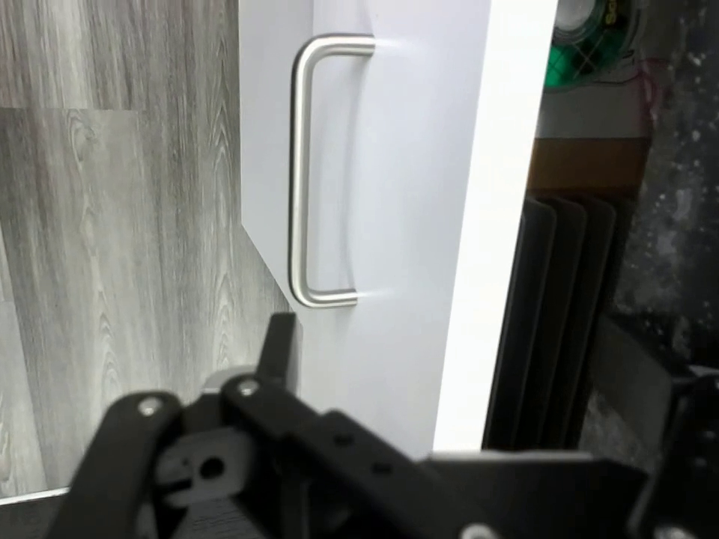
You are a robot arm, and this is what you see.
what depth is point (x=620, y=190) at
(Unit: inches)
11.2
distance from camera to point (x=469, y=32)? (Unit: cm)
16.0
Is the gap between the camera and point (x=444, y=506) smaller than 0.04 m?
no
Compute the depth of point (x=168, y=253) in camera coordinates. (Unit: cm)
89.3
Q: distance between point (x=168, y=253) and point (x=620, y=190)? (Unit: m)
0.755
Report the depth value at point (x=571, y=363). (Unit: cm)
28.8
